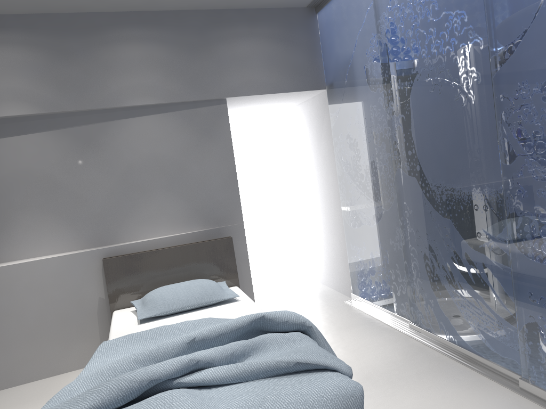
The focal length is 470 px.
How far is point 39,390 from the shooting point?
3363 mm

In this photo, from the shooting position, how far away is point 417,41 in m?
2.91

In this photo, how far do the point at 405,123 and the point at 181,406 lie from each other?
2278mm

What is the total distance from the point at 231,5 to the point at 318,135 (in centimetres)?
149

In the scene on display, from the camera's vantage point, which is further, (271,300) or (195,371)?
(271,300)

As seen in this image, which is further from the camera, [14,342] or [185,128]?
[185,128]

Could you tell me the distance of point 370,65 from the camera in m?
3.53

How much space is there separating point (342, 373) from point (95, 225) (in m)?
2.59

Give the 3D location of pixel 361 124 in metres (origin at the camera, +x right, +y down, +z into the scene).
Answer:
(0.71, -0.64, 3.81)

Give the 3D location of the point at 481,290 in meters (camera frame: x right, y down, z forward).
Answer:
(1.19, 0.49, 2.69)

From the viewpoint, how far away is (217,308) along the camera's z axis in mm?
3306

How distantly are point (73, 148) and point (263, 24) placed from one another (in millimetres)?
1930

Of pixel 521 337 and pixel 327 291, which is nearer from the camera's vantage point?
pixel 521 337

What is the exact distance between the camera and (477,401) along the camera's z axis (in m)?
2.44

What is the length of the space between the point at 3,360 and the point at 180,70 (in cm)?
261

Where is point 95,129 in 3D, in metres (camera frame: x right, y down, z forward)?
(-1.43, -0.60, 3.81)

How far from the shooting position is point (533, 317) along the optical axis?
91.5 inches

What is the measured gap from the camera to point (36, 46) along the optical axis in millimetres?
3605

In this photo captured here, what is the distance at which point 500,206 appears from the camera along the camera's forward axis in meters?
2.45

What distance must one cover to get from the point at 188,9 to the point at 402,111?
202cm

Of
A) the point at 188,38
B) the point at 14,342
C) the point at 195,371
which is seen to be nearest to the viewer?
the point at 195,371

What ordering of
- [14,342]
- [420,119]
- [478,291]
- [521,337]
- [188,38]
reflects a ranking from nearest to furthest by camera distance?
1. [521,337]
2. [478,291]
3. [420,119]
4. [14,342]
5. [188,38]

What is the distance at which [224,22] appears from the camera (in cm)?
405
